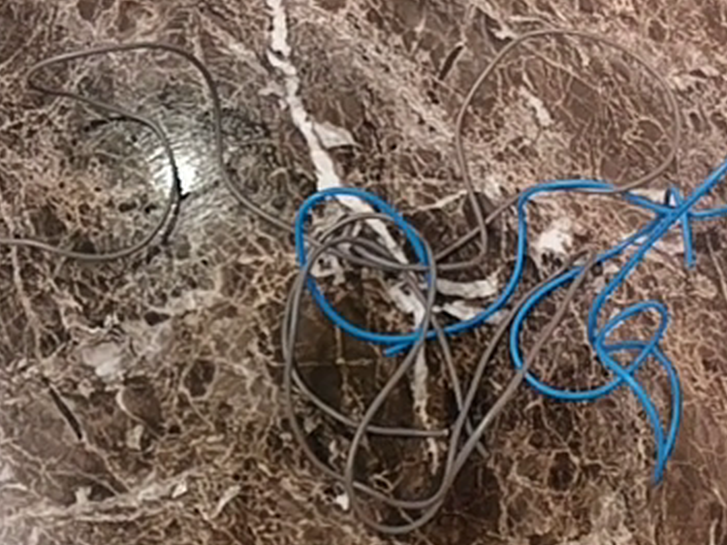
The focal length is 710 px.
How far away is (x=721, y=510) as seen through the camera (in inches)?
7.39

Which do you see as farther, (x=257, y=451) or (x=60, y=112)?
(x=60, y=112)

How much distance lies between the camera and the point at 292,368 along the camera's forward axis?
19.3 centimetres

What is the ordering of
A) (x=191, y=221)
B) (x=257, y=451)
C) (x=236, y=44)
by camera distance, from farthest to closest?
1. (x=236, y=44)
2. (x=191, y=221)
3. (x=257, y=451)

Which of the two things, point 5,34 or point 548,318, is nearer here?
point 548,318

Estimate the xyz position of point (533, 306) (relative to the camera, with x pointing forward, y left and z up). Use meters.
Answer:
(0.204, -0.050, -0.009)

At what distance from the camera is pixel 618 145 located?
22.4 cm

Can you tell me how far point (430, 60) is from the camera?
229 millimetres

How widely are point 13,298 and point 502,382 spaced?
5.75 inches

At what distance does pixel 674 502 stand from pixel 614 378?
4.1 centimetres

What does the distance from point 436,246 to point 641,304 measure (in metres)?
0.066

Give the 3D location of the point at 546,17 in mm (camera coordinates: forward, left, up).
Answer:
(240, -66, 92)

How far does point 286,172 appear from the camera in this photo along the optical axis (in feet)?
0.696

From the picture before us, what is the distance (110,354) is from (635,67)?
0.200m

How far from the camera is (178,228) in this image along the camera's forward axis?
205 millimetres

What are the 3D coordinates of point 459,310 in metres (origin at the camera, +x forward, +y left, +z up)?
(0.202, -0.028, -0.011)

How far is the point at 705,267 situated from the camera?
213mm

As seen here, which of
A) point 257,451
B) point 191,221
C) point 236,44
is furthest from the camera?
point 236,44

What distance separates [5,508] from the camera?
17.4 centimetres

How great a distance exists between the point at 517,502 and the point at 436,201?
0.091 meters

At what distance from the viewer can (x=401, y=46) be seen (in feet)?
0.756

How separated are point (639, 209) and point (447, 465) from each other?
106 mm

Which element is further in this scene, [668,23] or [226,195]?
[668,23]
